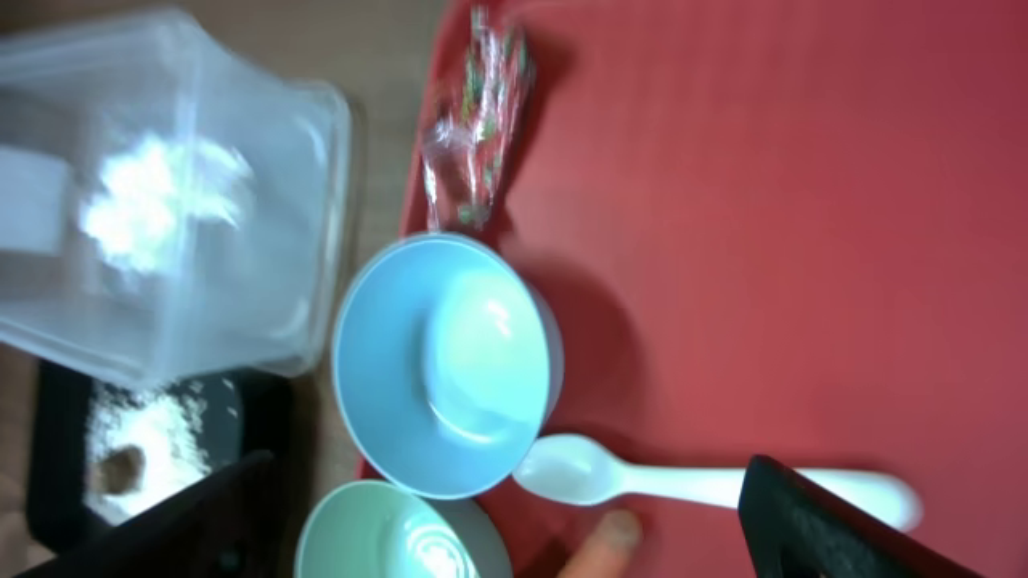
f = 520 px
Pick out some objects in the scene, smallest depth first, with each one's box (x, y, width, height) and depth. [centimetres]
- red tray: [480, 0, 548, 578]; 21.5 cm
- white plastic spoon: [514, 434, 408, 97]; 24.3 cm
- clear plastic container: [0, 10, 350, 379]; 24.7 cm
- clear plastic wrapper: [421, 8, 114, 222]; 27.3 cm
- light blue cup: [332, 233, 230, 266]; 28.6 cm
- light green cup: [294, 480, 218, 98]; 28.7 cm
- black plastic container: [26, 361, 266, 193]; 31.2 cm

